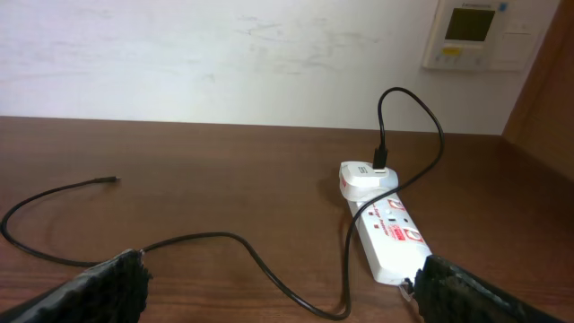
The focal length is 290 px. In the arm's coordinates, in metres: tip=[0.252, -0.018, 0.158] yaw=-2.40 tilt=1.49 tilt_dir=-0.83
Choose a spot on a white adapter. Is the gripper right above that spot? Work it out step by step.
White adapter: pixel (397, 250)
Going straight down, the gripper lands: below the picture
Gap right in the picture ~ 0.124 m
Gap up in the picture ~ 0.153 m
Picture right, in the arm's axes = (cos(yaw), sin(yaw)) = (cos(-2.40), sin(-2.40)) = (-0.737, -0.675)
Picture up, in the arm's axes = (-sin(yaw), cos(yaw)) = (0.675, -0.737)
Move = gap right * picture right + gap up * picture up = 0.124 * (-0.737, -0.675) + 0.153 * (0.675, -0.737) = (0.012, -0.196) m
Goal = tip + move = (0.252, -0.018) + (0.012, -0.196) = (0.264, -0.214) m
Distance to move = sqrt(0.012**2 + (-0.196)**2) = 0.196 m
Lined up (within 0.02 m)? 0.196 >= 0.02, so no
